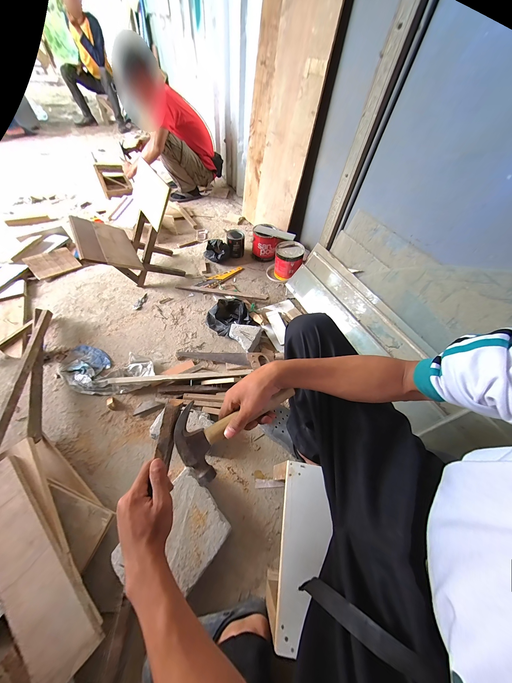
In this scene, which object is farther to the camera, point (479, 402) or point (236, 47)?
point (236, 47)

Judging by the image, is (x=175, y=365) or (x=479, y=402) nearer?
(x=479, y=402)

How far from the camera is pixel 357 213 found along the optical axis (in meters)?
0.906

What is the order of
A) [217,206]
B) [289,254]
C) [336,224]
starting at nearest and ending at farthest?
1. [336,224]
2. [289,254]
3. [217,206]

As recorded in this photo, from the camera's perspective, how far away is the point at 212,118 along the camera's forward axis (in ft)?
5.532

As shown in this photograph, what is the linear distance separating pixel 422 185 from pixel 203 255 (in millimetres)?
1043

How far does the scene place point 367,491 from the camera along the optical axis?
0.341m

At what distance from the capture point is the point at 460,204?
0.823 meters

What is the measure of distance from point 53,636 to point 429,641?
68.8 cm

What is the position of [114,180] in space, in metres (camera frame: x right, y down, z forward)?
(-1.100, -1.248, 1.682)

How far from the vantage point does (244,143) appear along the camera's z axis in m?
1.494

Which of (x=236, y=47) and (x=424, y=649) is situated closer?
(x=424, y=649)

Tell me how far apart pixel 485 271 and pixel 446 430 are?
0.498 metres

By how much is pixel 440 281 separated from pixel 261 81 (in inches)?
49.79

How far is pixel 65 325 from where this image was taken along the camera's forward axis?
96.2 cm

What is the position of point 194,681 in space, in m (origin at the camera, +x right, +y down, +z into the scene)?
(-0.061, 0.338, 0.215)

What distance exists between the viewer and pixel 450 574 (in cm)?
22.4

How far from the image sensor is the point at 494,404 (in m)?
0.249

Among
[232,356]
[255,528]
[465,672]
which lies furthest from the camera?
[232,356]

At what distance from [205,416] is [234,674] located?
51.7 centimetres

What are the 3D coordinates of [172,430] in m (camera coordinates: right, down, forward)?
(-0.133, 0.142, 0.345)

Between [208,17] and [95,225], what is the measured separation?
155.9cm

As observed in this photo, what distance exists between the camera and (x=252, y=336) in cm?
91.2
